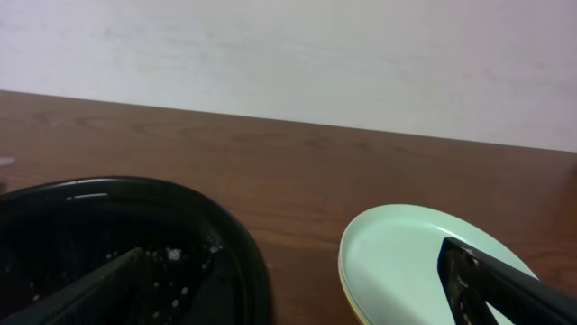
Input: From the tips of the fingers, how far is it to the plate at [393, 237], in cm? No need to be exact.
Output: I'd put it at 27 centimeters.
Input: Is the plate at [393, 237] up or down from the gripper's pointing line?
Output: Move down.
